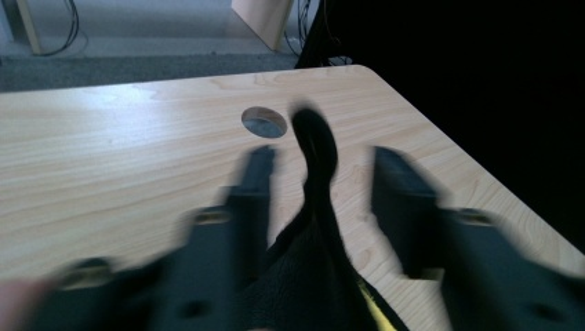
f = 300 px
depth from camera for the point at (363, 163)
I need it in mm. 325 millimeters
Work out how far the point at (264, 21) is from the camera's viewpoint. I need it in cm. 190.1 centimeters
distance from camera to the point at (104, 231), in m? 0.195 meters
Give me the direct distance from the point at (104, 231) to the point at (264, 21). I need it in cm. 196.0 centimeters
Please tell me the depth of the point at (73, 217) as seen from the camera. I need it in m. 0.194 meters
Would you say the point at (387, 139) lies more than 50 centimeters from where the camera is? nope
